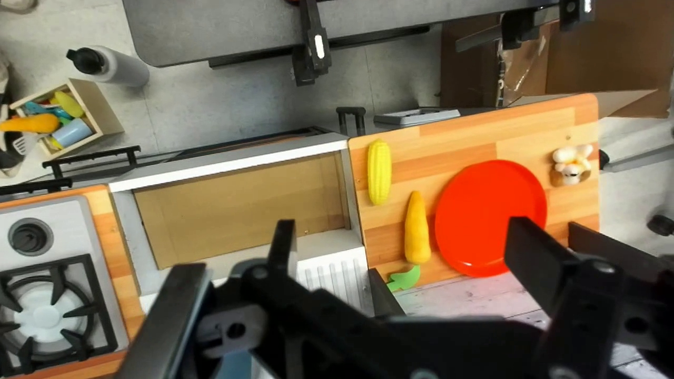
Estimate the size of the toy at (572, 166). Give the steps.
Physical span: about 6.0 cm
Edge pixels: (572, 146), (572, 185)
Apparent span = 185 - 146 = 39 px
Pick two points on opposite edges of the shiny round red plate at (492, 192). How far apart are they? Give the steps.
Physical span: about 18.3 cm
Edge pixels: (448, 262), (526, 169)
Apparent span = sqrt((526 - 448)^2 + (262 - 169)^2) = 121 px
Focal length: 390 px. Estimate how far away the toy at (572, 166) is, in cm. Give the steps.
Depth = focal length * physical span / apparent span = 390 * 6.0 / 39 = 60.0 cm
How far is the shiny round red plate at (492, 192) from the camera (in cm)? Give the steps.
Depth = focal length * physical span / apparent span = 390 * 18.3 / 121 = 59.0 cm
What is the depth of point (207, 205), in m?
0.623
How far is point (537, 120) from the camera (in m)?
0.579
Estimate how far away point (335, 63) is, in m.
1.152
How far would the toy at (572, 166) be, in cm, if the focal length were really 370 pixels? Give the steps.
Depth = focal length * physical span / apparent span = 370 * 6.0 / 39 = 56.9 cm
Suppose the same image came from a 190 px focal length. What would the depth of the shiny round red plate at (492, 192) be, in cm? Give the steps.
Depth = focal length * physical span / apparent span = 190 * 18.3 / 121 = 28.7 cm
